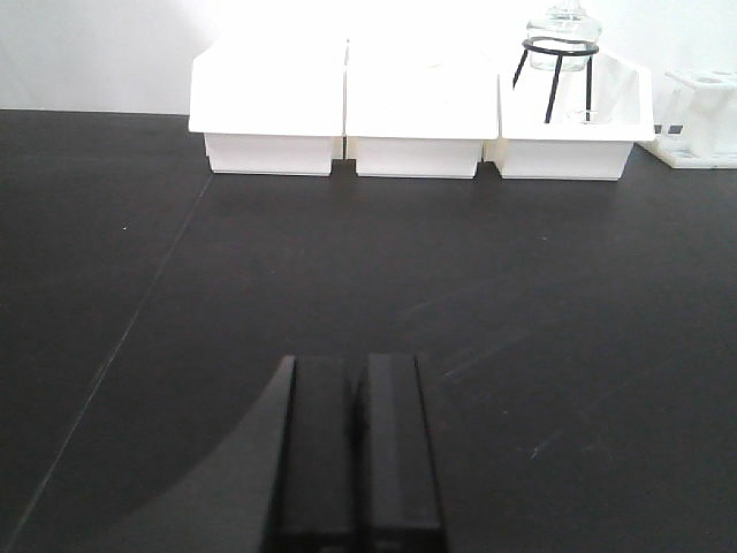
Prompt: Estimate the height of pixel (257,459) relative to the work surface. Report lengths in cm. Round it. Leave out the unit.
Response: 17

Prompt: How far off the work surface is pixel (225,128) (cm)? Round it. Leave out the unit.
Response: 5

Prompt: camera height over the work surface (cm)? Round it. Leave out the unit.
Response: 24

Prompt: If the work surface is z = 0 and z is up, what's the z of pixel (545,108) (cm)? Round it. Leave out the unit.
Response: 7

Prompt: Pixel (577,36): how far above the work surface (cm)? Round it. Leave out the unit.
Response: 14

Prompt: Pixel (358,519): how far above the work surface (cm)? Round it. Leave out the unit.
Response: 17

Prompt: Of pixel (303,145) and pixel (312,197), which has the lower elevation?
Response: pixel (312,197)

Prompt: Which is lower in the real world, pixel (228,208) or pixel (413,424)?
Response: pixel (228,208)

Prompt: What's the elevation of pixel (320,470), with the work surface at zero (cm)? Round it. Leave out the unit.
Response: 17

